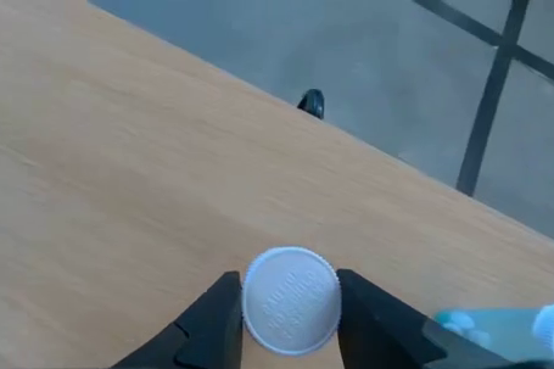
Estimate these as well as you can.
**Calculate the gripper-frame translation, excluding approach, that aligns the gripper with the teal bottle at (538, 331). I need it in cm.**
7.7 right; 1.9 down

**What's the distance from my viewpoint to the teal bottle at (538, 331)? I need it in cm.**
12.0

